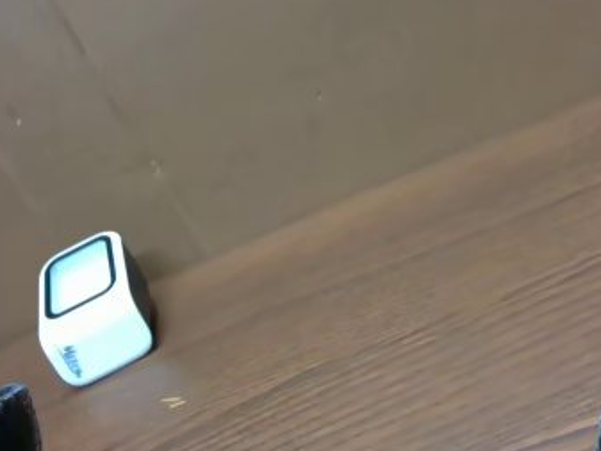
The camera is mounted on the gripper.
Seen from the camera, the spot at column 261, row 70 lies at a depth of 58.6 centimeters.
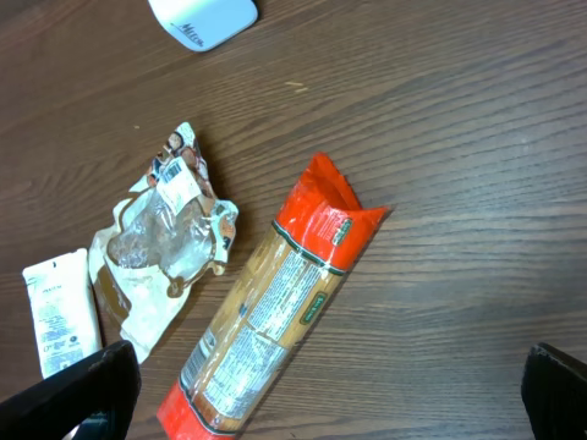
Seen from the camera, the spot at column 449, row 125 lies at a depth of 31.4 centimeters.
